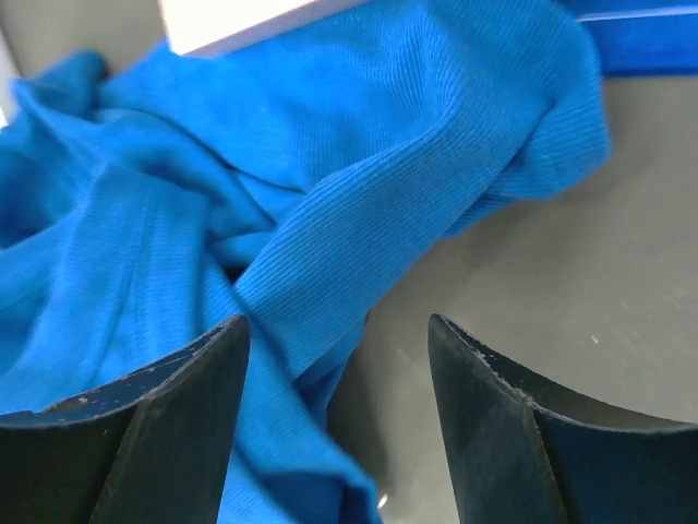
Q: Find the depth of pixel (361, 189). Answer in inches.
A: 4.8 inches
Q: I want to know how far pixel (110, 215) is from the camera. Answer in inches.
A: 6.6 inches
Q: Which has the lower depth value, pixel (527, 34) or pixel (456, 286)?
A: pixel (527, 34)
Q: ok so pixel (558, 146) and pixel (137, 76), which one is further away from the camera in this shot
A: pixel (137, 76)
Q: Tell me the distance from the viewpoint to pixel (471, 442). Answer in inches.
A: 3.9 inches
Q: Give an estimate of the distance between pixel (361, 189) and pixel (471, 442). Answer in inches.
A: 2.8 inches
